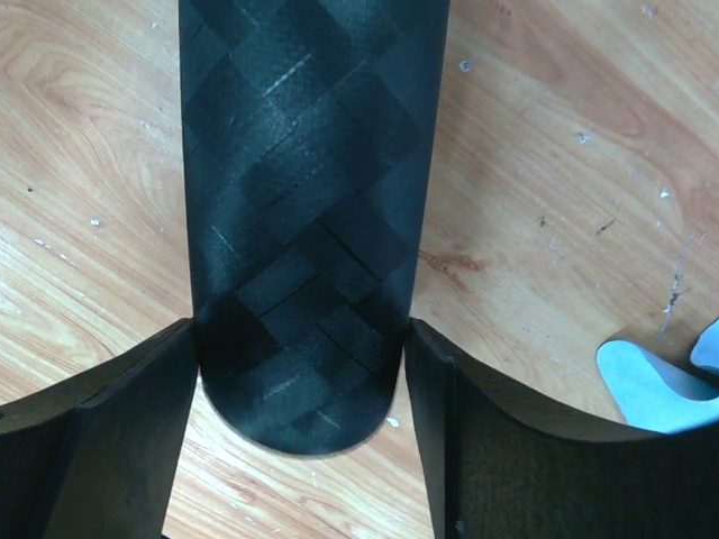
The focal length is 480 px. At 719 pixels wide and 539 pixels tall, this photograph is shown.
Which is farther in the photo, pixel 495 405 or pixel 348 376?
pixel 348 376

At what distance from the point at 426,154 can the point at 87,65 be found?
0.107 meters

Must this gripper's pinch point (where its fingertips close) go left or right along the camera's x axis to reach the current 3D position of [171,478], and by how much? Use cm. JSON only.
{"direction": "left", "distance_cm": 2.9}

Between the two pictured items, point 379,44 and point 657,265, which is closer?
point 379,44

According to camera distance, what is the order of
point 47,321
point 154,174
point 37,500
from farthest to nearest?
point 47,321 → point 154,174 → point 37,500

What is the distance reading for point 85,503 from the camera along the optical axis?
0.074 metres

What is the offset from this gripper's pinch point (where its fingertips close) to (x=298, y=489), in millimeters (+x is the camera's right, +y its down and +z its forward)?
(-9, 79, 65)

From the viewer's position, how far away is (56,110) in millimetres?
146

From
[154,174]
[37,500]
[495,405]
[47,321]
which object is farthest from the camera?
[47,321]

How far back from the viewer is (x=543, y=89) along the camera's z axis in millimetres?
136

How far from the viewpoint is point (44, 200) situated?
0.161 meters

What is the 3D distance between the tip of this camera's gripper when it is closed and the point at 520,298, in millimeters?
74

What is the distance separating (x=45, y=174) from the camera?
0.513ft

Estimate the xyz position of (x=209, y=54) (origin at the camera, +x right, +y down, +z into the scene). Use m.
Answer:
(-0.032, -0.046, 0.101)

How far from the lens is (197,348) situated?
0.138m

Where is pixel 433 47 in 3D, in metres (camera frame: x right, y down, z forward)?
(0.016, -0.048, 0.106)

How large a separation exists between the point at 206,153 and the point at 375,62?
4.3 centimetres

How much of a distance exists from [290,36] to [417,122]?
0.034m

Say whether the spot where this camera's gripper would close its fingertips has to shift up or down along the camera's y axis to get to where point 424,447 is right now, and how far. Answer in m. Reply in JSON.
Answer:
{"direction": "down", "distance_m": 0.026}

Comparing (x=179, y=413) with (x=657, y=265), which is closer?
(x=179, y=413)

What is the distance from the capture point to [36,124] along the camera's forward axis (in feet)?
0.488

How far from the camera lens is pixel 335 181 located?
0.107m

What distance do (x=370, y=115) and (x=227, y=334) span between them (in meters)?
0.066

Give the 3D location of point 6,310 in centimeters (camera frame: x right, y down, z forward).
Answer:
(-14.3, 1.7, 18.3)

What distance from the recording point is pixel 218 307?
0.124 meters

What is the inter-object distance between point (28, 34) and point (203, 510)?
209 millimetres
